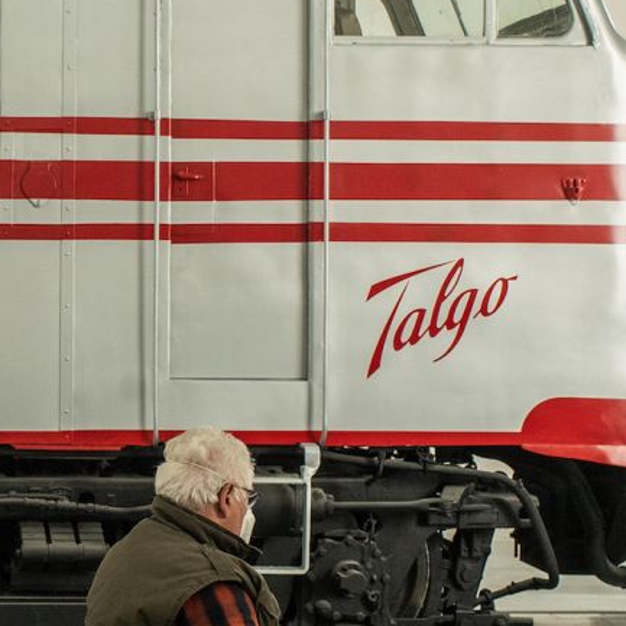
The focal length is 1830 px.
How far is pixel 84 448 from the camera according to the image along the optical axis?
699 centimetres

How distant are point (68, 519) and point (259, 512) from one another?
777 millimetres

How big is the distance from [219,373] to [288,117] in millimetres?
1011

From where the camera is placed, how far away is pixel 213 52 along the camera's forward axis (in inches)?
275

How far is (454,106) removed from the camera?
705 centimetres

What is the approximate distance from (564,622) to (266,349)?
2.80m

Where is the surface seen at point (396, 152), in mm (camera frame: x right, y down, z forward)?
(320, -611, 7001)

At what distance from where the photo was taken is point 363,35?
23.1 ft

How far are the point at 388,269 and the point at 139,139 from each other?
107cm

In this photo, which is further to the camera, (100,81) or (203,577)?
(100,81)

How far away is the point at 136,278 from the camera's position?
273 inches

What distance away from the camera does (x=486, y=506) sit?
7.15m

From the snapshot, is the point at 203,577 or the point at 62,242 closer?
the point at 203,577

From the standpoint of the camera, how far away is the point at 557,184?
7081mm

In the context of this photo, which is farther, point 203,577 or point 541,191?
point 541,191

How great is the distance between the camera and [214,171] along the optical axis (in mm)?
6973

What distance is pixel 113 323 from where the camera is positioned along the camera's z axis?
6.94 m

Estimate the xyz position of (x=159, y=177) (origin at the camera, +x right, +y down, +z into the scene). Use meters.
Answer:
(-0.58, -0.51, 6.92)

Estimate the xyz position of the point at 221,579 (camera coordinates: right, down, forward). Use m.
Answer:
(-0.17, 0.50, 3.41)

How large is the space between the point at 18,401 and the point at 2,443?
0.18m

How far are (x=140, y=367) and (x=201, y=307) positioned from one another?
33 cm
